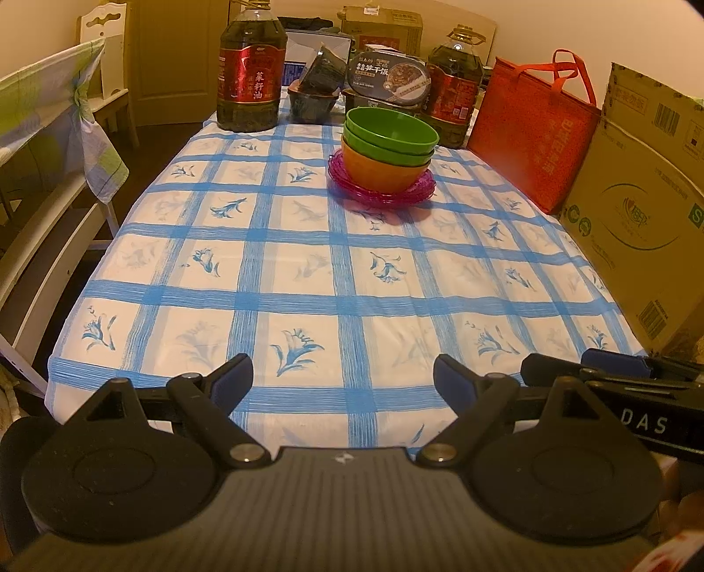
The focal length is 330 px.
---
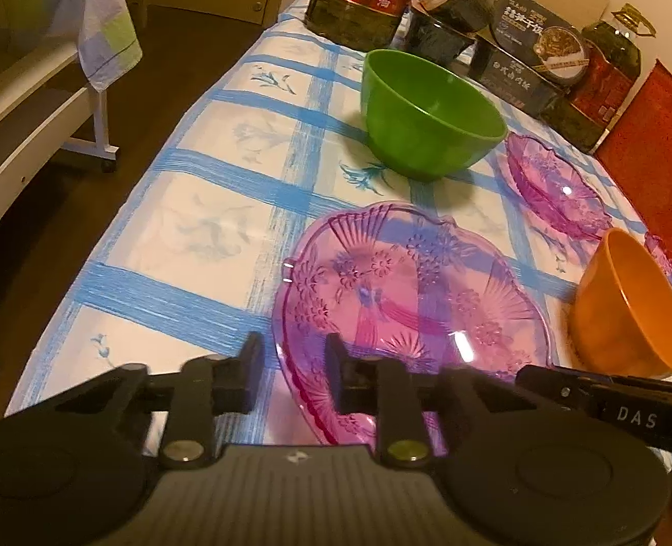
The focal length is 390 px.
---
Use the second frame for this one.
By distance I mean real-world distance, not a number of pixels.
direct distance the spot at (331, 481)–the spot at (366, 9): 61 centimetres
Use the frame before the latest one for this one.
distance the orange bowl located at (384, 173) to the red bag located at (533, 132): 45 centimetres
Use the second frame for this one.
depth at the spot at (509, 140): 40 centimetres
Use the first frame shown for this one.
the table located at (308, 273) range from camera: 40 centimetres
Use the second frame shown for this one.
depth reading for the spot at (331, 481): 6 centimetres
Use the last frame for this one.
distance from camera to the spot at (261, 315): 21 centimetres
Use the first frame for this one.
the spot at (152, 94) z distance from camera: 168 centimetres
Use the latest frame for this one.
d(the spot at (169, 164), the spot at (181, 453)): 24 centimetres
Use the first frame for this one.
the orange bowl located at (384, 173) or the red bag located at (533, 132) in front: the orange bowl
